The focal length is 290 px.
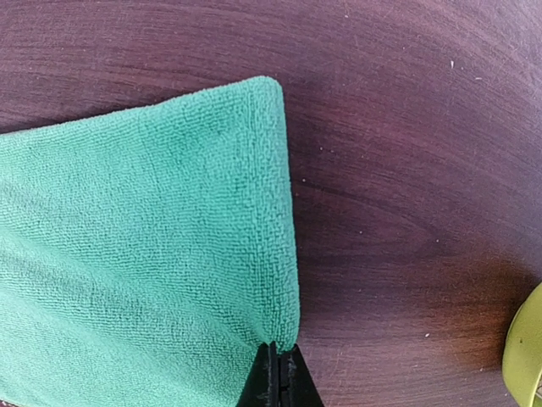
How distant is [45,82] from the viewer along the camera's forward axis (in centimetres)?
10.9

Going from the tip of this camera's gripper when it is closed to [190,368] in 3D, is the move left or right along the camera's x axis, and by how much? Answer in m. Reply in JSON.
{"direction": "left", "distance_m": 0.038}

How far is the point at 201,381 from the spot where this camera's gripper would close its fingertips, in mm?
43

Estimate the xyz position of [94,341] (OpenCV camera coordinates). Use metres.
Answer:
(-0.081, 0.062, 0.101)

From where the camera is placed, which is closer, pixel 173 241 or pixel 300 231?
pixel 173 241

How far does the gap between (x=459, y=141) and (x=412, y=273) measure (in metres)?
0.080

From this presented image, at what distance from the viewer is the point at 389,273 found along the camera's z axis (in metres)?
0.133

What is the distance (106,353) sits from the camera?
102 mm

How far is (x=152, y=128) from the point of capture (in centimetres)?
9.7

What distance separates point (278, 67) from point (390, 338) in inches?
5.88

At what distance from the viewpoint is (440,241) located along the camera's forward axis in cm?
13.7

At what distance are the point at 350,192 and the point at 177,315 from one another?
0.092 meters

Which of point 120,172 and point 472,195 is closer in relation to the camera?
point 120,172

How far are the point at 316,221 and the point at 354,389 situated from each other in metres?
0.098

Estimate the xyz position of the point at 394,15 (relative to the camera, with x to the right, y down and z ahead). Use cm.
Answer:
(7.0, -10.9, 13.4)

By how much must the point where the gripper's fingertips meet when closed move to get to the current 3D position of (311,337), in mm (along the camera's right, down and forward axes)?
(16, 11, 36)

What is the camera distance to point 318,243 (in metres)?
0.128

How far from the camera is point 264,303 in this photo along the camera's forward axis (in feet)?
0.304

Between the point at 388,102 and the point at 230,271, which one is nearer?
the point at 230,271

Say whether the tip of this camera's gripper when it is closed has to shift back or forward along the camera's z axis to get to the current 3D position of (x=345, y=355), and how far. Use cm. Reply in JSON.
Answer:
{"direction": "forward", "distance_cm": 3.8}

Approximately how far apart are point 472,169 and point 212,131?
0.471 feet

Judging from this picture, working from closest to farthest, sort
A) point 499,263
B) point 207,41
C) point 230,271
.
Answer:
point 230,271 < point 207,41 < point 499,263

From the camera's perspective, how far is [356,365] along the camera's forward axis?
0.131m

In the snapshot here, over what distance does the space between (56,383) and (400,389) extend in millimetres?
193

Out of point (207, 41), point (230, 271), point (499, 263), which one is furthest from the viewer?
point (499, 263)

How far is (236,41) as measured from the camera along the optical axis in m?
0.123

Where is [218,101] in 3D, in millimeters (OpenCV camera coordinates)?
(-20, -35, 95)
